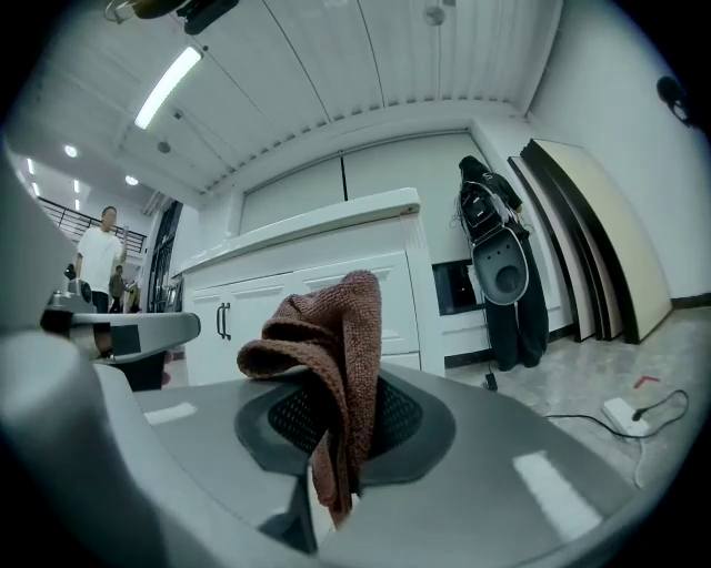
Please verify whether the lens is less than 80 cm from point 394,257. Answer: Yes
How far back from the lens is point 492,306? Answer in centimeters. Digits only. Answer: 94
Point 249,315 or point 432,190, farther from camera? Answer: point 432,190
Is point 288,188 set back farther from the camera than point 388,128? Answer: Yes
From where this photo was taken, how far away is point 452,174? Answer in centimeters. Digits only. Answer: 155
Using depth, how far is point 492,306 from point 452,174? Answer in centimeters. Digits only. Answer: 150
